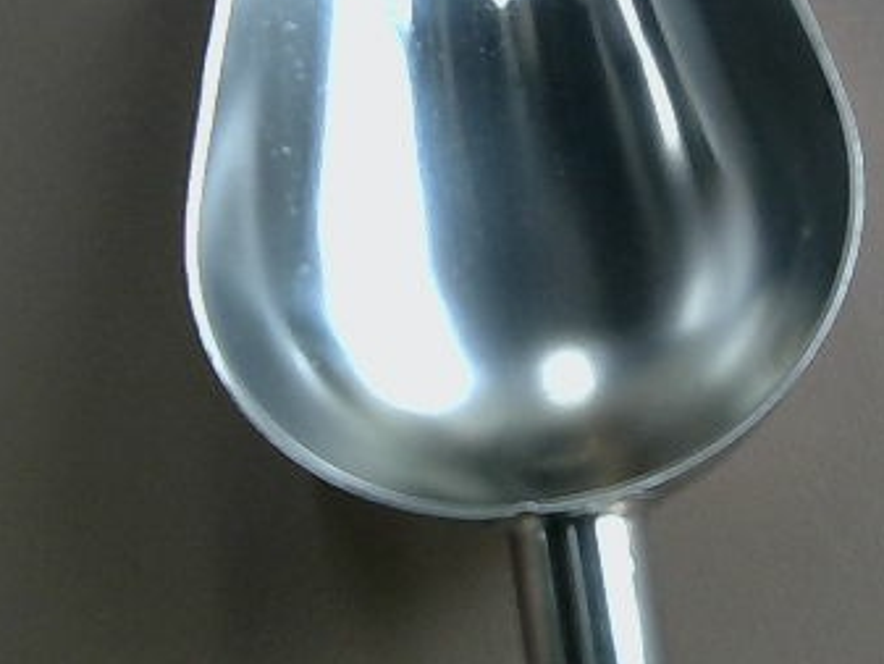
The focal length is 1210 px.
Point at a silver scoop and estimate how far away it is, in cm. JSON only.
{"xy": [528, 200], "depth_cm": 19.2}
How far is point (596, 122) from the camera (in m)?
0.195
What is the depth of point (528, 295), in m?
0.186
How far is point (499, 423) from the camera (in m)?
0.176
